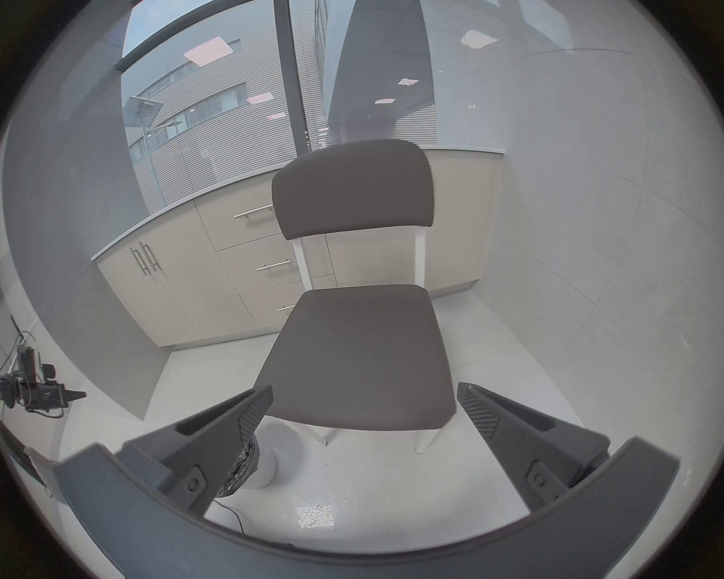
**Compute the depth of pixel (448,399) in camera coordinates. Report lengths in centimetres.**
27.3 centimetres

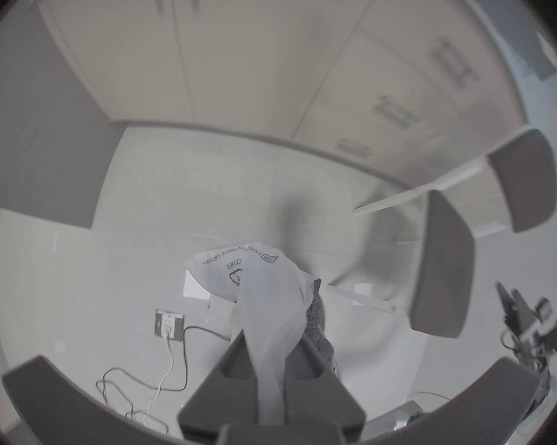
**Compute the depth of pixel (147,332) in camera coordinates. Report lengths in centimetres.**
48.3 centimetres

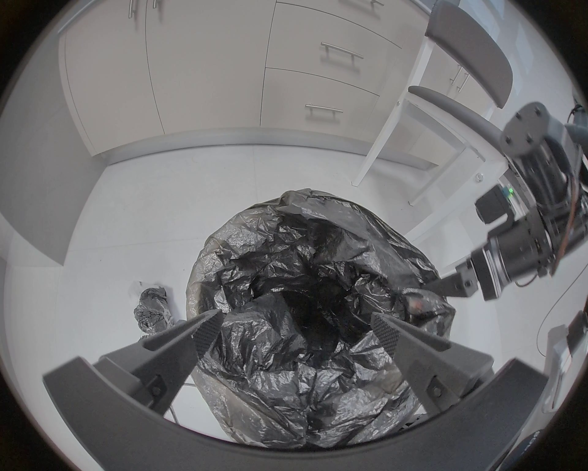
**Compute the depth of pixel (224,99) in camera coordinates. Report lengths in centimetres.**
40.4 centimetres

